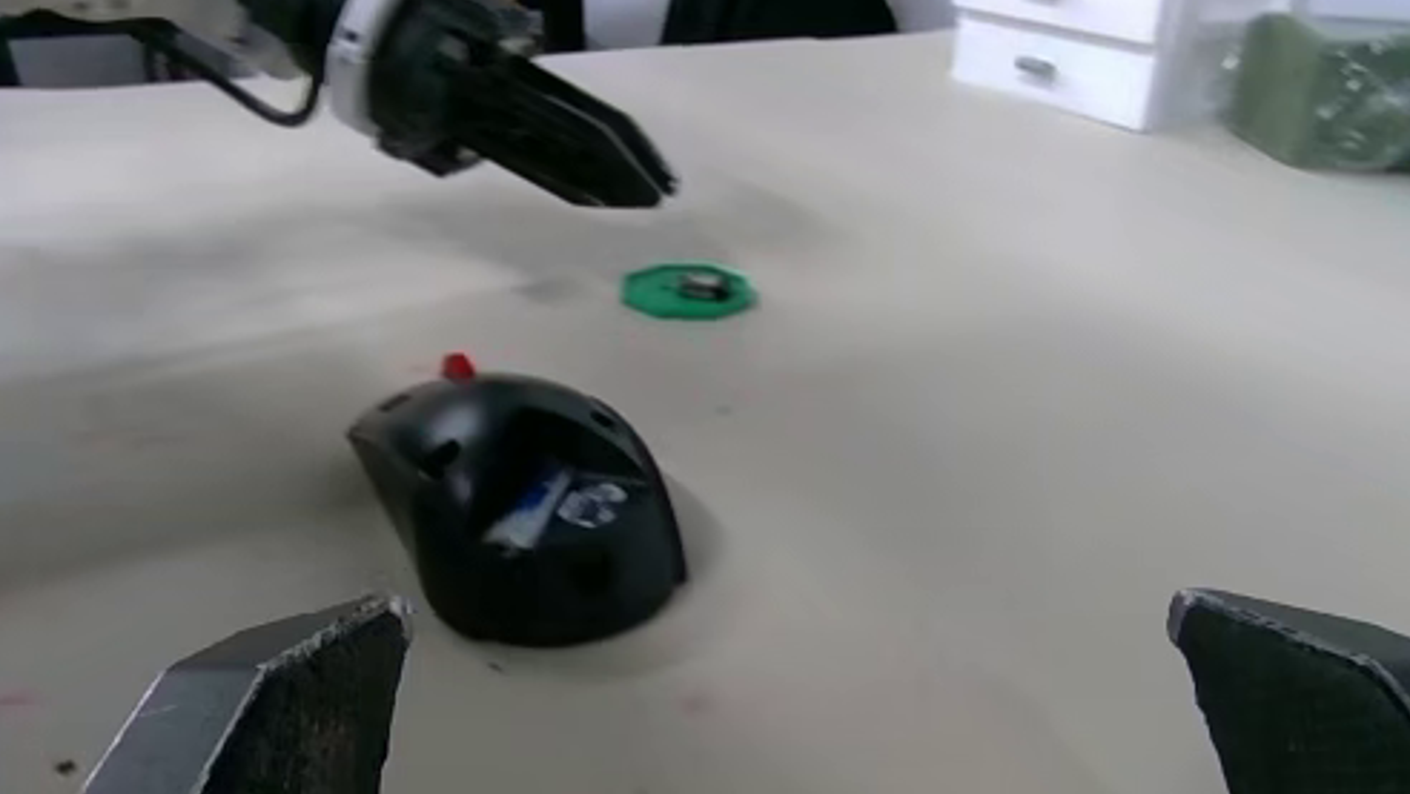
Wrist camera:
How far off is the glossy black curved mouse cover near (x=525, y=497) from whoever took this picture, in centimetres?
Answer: 24.5 centimetres
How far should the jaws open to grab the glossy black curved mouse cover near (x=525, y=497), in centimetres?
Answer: 5.9 centimetres
